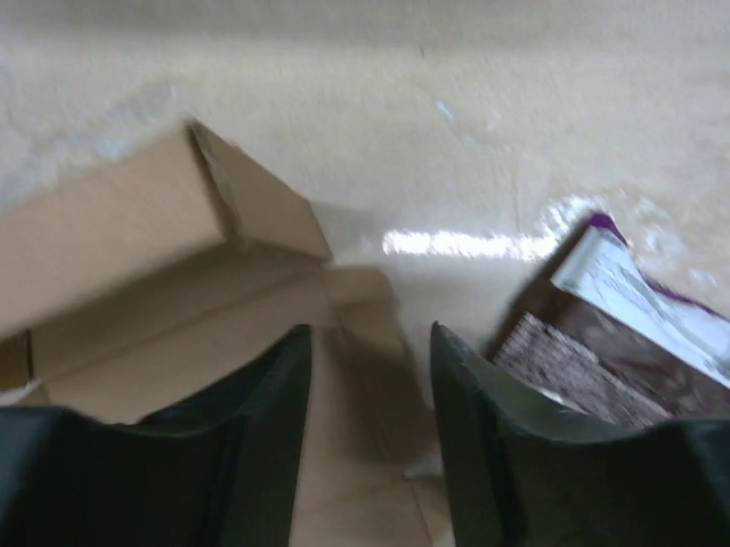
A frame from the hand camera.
1. Which side of the brown-and-purple packet seen at (632,353) do I nudge, left or right, so it ends up farther from the middle of the image?
Left.
2. If a pan meant to centre the box seen at (161,284) went the wrong way, which edge of the view would the box seen at (161,284) drift toward, left or right?
Left.
3. With the gripper at the image centre, which of its sides is less likely to bump the brown-and-purple packet seen at (632,353), right or left?
Left.
